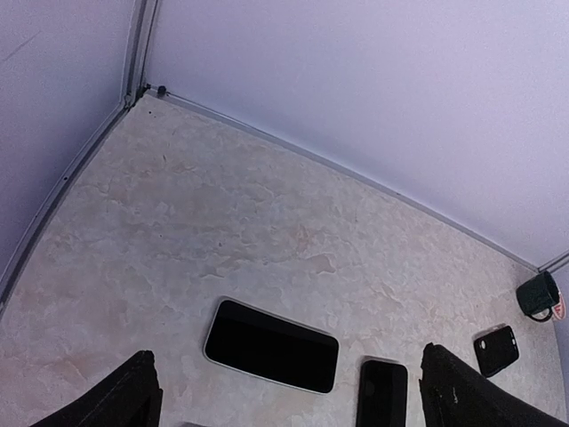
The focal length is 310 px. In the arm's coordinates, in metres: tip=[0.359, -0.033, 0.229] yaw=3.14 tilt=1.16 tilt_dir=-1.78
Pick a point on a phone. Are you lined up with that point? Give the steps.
Phone: at (382, 398)
Going straight down, the gripper lands at: (189, 398)
Error right in the image ~ 0.224 m
Error up in the image ~ 0.001 m
Image right, in the arm's axes = (cos(yaw), sin(yaw)) = (cos(3.14), sin(3.14)) = (-1.000, 0.002)
Image up, in the arm's axes = (-sin(yaw), cos(yaw)) = (-0.002, -1.000)
Move = error right * image right + error up * image up = 0.224 * (-1.000, 0.002) + 0.001 * (-0.002, -1.000) = (-0.224, -0.001) m
Target = tip + move = (0.359, -0.033) + (-0.224, -0.001) = (0.135, -0.034) m
Distance to move = sqrt((-0.224)**2 + (-0.001)**2) = 0.224 m
Lined up (within 0.02 m)? 0.224 >= 0.02, so no
